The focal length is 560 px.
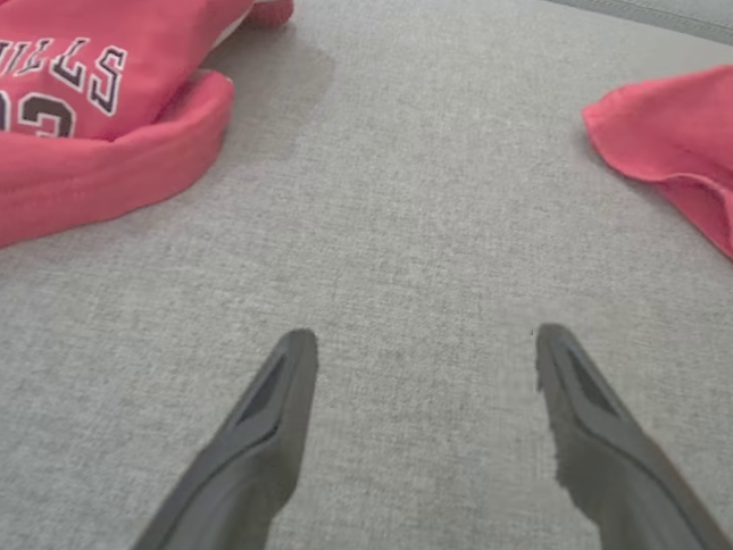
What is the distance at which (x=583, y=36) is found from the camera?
32.3cm

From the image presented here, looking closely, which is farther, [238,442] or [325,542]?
[325,542]

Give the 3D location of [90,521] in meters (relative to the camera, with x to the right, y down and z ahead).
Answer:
(-0.063, 0.057, 0.130)

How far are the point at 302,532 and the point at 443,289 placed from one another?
8.2 cm

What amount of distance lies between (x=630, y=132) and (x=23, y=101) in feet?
0.685

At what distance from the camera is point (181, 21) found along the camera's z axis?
7.54 inches

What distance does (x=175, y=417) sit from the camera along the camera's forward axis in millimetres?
145

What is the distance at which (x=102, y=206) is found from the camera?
17.8 cm

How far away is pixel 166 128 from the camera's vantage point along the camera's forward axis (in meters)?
0.183

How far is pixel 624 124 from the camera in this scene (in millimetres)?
209

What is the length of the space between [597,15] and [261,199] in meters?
0.297

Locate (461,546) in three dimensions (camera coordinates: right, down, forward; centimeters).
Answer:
(2.3, 6.6, 13.1)

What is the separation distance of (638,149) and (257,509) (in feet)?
0.655

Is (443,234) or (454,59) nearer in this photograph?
(443,234)

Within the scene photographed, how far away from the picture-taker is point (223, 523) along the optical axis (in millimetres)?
68

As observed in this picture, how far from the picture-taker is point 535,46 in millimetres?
300

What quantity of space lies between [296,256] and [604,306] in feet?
0.332

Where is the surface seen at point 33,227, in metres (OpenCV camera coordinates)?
(-0.098, -0.014, 0.173)

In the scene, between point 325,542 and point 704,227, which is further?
point 704,227

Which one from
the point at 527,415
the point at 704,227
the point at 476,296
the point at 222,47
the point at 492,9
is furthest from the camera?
the point at 492,9

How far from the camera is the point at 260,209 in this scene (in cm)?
19.1

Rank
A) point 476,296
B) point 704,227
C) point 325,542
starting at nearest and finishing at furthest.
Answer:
point 325,542 < point 476,296 < point 704,227

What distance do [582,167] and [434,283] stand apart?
0.308 ft
